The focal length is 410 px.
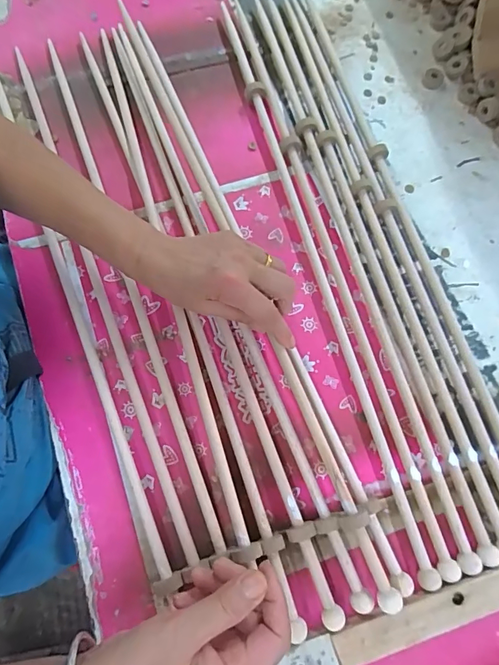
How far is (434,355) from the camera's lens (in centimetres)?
43.4

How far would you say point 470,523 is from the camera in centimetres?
38.4

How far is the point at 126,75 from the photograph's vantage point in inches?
19.81

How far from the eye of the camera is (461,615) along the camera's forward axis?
349 millimetres

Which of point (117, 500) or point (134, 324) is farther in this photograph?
point (134, 324)

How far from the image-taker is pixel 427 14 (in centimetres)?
56.6

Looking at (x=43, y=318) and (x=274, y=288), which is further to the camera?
(x=43, y=318)

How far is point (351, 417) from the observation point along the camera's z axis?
16.16 inches

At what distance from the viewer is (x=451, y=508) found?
0.38 m

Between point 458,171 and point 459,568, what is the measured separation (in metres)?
0.42

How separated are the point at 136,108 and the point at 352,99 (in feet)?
0.88

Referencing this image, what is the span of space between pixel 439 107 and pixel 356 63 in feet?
0.39

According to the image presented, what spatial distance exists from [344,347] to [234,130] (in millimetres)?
296

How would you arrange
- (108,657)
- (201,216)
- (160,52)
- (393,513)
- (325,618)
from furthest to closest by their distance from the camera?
(160,52) → (201,216) → (393,513) → (325,618) → (108,657)

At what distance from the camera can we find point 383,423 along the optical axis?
0.41 m

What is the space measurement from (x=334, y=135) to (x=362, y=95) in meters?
0.10

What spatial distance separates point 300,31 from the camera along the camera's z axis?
0.54 m

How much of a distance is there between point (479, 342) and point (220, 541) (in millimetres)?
328

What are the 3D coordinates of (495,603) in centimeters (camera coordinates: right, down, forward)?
(20.4, 22.8, 35.4)

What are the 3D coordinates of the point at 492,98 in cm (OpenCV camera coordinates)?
(29.0, -28.0, 51.3)

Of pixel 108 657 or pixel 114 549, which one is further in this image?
pixel 114 549

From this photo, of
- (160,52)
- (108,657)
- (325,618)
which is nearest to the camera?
(108,657)

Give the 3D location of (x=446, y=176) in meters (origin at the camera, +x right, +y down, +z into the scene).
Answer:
(0.229, -0.183, 0.499)
